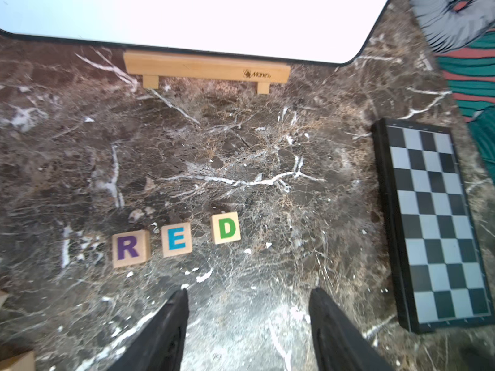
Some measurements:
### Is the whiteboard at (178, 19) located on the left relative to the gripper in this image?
yes

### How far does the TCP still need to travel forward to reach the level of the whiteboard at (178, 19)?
7.9 in

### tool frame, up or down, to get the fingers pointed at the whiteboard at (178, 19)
up

